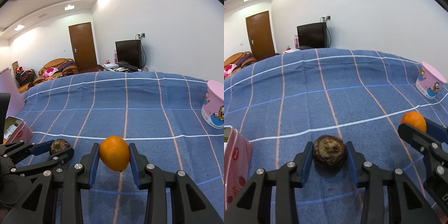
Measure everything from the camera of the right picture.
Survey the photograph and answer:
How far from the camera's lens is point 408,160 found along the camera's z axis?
0.368 feet

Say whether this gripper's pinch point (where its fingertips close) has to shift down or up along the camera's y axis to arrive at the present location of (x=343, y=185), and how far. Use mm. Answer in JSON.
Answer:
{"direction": "down", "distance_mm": 38}

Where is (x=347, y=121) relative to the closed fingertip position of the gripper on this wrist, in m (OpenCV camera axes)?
(0.025, -0.028, 0.030)

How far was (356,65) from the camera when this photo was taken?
0.793 ft

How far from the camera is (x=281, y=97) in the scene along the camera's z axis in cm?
19.4

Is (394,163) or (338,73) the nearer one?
(394,163)

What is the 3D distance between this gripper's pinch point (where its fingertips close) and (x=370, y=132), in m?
0.062

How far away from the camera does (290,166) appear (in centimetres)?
7.0

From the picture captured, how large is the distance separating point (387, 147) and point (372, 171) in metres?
0.076

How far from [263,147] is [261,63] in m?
0.220

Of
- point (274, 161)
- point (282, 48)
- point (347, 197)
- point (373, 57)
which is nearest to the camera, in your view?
point (347, 197)

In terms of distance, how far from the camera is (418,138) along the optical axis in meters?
0.074

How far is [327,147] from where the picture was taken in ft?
0.325

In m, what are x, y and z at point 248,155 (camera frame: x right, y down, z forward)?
(-0.121, 0.060, 0.099)

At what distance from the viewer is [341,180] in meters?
0.099

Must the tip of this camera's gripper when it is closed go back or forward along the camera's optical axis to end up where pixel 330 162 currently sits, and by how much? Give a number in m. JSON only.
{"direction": "back", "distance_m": 0.034}

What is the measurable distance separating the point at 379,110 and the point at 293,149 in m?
0.152

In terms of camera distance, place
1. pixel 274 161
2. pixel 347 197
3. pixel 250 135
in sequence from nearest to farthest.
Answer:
1. pixel 347 197
2. pixel 274 161
3. pixel 250 135

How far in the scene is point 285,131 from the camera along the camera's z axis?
0.140m

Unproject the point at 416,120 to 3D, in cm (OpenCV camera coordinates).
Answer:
(8.7, 0.8, 8.9)

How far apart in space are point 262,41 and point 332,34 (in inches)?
124.18

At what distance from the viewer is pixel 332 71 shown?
233mm

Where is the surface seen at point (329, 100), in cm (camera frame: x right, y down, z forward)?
(-1.2, -2.1, 18.9)

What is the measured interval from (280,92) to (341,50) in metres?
0.182

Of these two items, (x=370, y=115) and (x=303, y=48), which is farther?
(x=303, y=48)

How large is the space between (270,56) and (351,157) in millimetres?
4407

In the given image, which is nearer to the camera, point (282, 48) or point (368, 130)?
point (368, 130)
